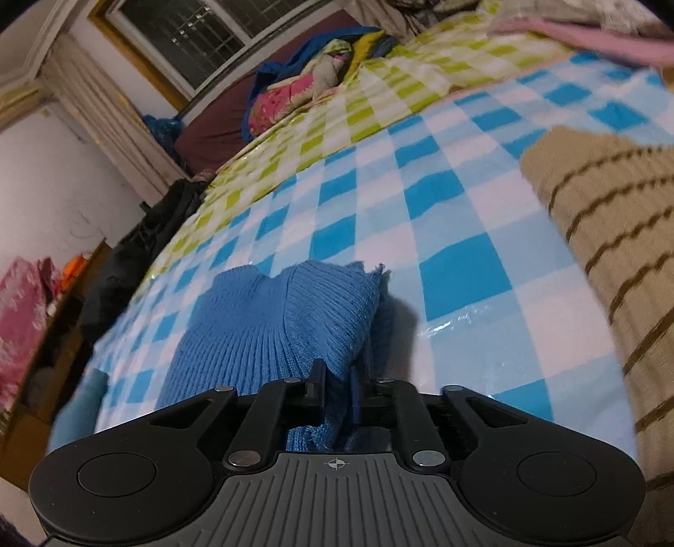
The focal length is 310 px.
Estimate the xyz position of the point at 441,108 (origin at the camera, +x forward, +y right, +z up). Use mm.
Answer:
(395, 155, 273)

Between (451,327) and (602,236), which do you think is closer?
(602,236)

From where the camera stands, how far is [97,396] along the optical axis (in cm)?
46.1

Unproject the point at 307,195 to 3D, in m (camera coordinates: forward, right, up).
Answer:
(0.433, -0.042, 0.136)

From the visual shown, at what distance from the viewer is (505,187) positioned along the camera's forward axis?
0.22 m

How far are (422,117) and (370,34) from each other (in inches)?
55.78

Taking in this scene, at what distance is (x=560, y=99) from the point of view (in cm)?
25.6

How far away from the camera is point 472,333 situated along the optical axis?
162 millimetres

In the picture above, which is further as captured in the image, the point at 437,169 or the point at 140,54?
the point at 140,54

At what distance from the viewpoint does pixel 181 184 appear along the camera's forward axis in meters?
0.96

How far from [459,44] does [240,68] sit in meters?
1.79

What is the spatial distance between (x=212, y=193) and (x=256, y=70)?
3.842 feet

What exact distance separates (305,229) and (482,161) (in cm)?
21.4

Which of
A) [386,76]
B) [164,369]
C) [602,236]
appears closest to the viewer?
[602,236]

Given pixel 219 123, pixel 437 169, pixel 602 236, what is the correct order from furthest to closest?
pixel 219 123 → pixel 437 169 → pixel 602 236

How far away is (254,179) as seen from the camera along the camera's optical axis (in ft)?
2.18

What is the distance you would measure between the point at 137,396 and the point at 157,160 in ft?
7.40

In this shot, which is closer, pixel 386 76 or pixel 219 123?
pixel 386 76

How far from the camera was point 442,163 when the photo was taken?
29.8cm

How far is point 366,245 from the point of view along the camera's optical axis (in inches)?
11.05

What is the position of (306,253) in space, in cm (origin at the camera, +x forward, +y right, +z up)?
(33.4, -3.3, 4.1)

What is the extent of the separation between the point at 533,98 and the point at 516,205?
0.789 ft

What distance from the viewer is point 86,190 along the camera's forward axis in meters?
1.75
